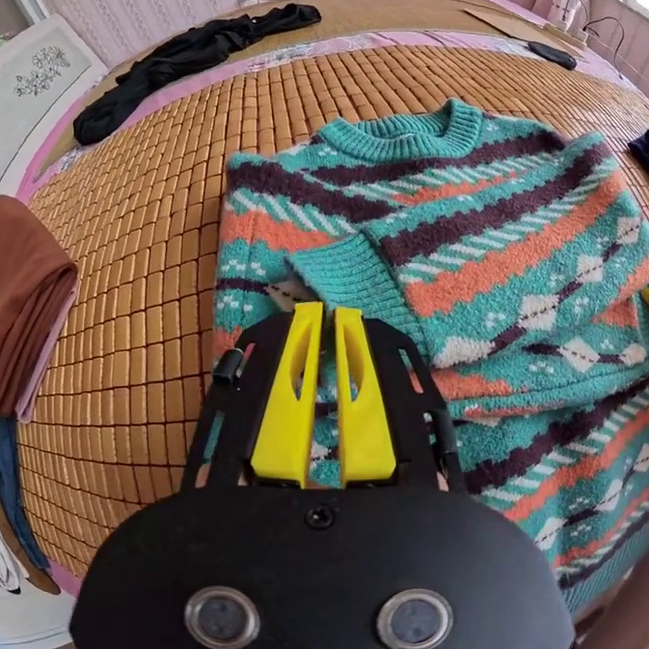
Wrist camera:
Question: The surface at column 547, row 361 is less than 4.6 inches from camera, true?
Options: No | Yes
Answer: No

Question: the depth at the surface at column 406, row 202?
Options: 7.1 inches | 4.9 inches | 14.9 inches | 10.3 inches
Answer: 10.3 inches

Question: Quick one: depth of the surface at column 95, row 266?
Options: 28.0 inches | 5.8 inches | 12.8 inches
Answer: 12.8 inches

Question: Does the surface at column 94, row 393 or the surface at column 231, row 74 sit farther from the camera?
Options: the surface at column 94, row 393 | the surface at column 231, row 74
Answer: the surface at column 231, row 74

